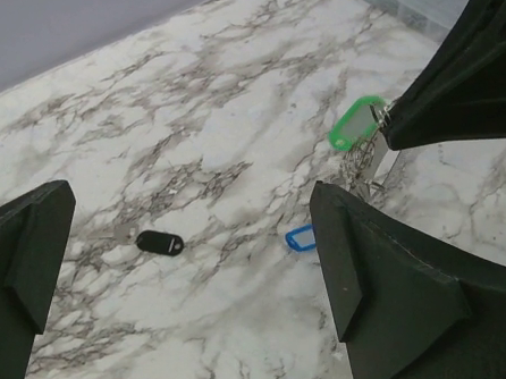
Operator: Project the centers of the blue key near (300, 238) and the small black oval tag near (159, 243) onto the image's horizontal axis. Which end of the resulting interval, right or left, comes from the small black oval tag near (159, 243)?
A: right
B: left
Robot: B
Operator: A guess about which side of the small black oval tag near (159, 243) the blue key near (300, 238) is on turned out correct. Which side was guessed, left or right?
A: right
B: left
Robot: A
